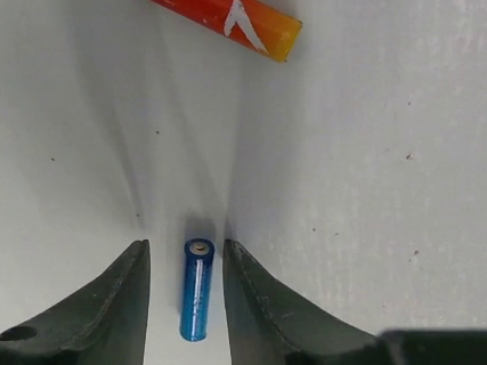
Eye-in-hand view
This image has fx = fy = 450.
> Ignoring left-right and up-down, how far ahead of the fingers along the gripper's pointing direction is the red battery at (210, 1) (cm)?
1.7 cm
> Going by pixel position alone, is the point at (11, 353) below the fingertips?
yes
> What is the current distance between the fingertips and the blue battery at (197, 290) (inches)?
0.6 in
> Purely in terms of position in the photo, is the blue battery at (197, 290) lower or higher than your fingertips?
lower
